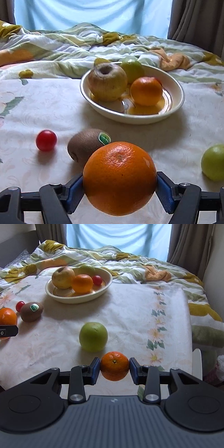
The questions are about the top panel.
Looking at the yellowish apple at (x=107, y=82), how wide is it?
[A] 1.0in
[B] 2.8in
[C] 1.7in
B
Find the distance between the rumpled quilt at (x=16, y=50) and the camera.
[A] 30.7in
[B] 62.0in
A
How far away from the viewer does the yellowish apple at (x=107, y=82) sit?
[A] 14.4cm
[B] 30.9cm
B
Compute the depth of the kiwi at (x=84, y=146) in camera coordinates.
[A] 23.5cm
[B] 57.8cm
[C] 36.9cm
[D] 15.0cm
A
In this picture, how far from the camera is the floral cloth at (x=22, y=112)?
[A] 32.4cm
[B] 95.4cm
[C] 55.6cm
A
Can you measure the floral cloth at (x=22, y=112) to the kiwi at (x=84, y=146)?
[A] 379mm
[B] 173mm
B
